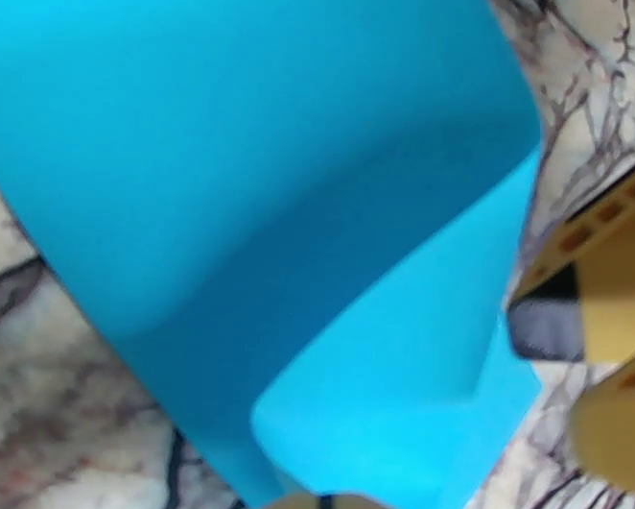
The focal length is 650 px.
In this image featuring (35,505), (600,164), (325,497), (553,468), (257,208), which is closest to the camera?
(325,497)

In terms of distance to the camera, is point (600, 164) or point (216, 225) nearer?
point (216, 225)

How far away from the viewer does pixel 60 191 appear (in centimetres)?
11.6

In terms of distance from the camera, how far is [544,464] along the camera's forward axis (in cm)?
20.3

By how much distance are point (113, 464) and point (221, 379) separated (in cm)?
2.9

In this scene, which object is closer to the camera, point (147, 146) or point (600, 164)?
point (147, 146)

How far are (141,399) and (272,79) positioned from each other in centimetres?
7.2

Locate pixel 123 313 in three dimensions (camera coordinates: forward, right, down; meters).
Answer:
(0.123, -0.038, 0.012)

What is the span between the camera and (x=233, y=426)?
0.426 ft

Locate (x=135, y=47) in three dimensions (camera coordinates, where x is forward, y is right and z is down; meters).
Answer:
(0.120, -0.037, -0.041)

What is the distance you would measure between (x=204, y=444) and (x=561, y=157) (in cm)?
16.6

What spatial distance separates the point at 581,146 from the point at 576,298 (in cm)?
10.7

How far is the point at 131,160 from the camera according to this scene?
122 mm

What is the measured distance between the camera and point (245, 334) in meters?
0.128

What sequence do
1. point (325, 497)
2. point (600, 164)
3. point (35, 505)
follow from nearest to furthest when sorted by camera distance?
1. point (325, 497)
2. point (35, 505)
3. point (600, 164)

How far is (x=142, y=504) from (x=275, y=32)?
104 mm

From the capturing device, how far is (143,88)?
12.2cm

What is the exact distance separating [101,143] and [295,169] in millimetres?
41

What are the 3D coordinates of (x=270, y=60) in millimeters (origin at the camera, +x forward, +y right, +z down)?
(131, -10, -41)

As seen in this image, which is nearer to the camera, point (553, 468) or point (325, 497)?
point (325, 497)

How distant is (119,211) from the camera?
12.1 cm

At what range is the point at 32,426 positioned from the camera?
111mm

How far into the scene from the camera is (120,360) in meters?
0.124
